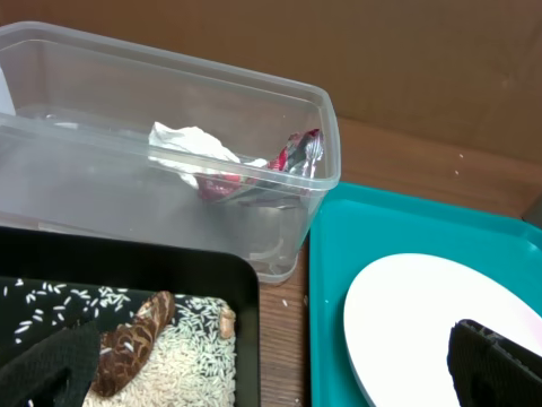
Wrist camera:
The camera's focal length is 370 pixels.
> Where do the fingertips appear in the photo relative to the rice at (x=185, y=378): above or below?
above
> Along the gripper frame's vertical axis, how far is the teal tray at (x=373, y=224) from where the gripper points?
12.0 centimeters down
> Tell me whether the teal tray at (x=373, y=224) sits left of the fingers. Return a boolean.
false
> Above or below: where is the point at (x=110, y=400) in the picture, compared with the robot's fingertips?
below
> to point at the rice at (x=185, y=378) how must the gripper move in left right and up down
5.5 centimeters to the left; 12.3 centimeters down
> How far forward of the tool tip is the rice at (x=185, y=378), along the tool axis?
8.4 centimeters
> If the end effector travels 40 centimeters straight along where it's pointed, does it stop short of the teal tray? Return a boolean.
false
